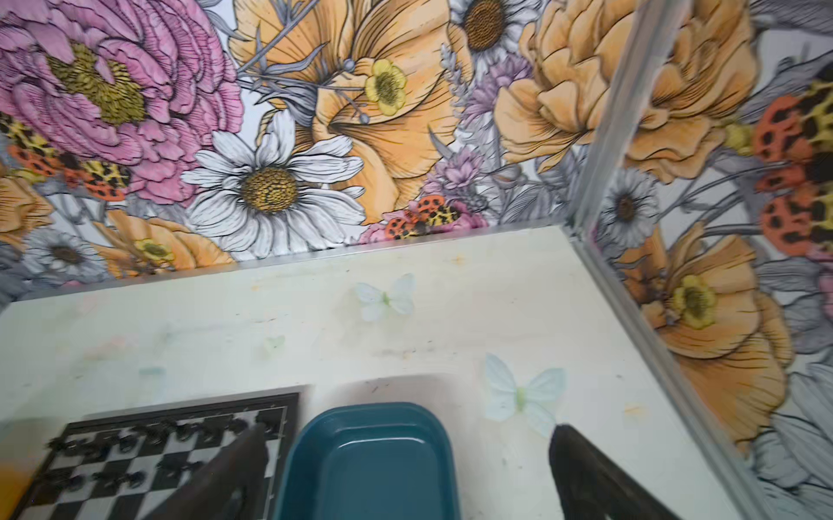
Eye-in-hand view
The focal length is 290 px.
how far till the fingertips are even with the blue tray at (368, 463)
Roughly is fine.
Looks like 6 inches.
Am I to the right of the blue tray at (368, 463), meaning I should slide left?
Yes.
